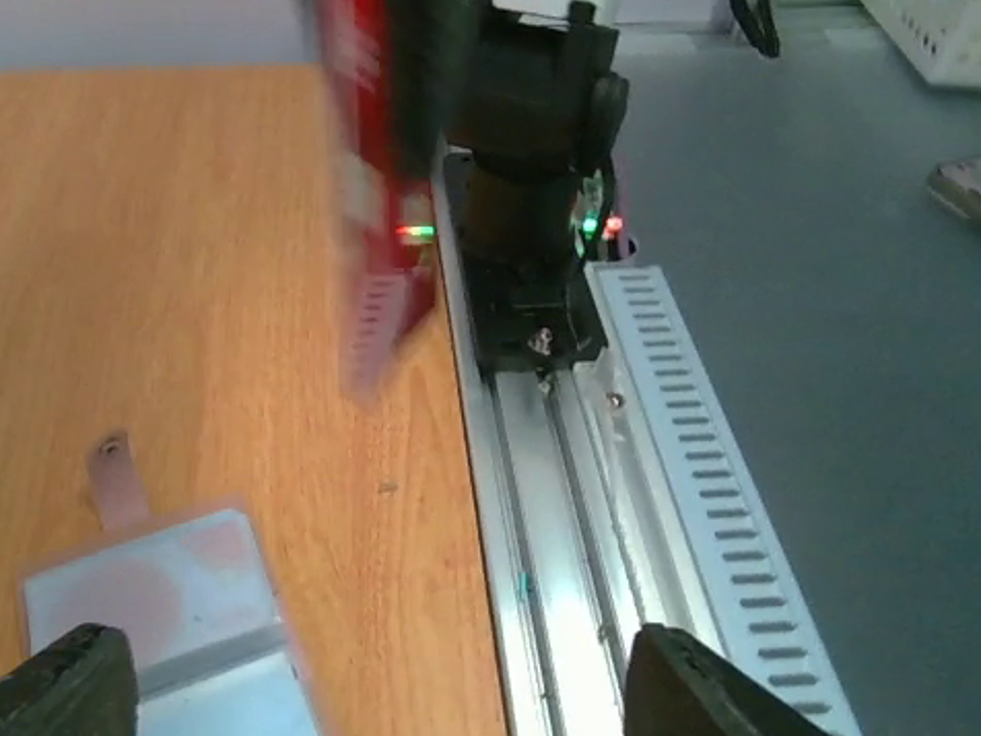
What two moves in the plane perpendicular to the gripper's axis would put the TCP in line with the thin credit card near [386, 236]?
Right 0.1 centimeters; up 3.8 centimeters.
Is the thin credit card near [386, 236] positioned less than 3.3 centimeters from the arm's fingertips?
No.
